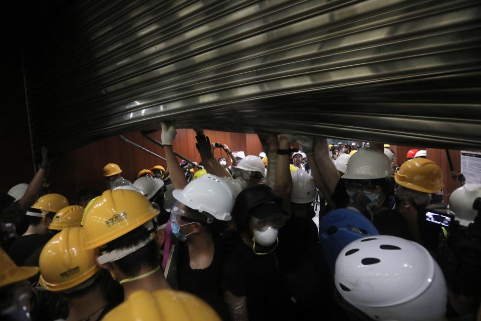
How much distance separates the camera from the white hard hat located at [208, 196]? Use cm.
approx. 119.2 centimeters
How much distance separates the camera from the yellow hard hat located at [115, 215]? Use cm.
approx. 98.3 centimeters
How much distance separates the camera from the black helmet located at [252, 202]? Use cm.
approx. 117.6 centimeters
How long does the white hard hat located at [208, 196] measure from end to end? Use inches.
approx. 10.4 inches
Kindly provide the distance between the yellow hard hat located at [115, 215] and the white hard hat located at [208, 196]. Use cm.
approx. 37.1 centimeters
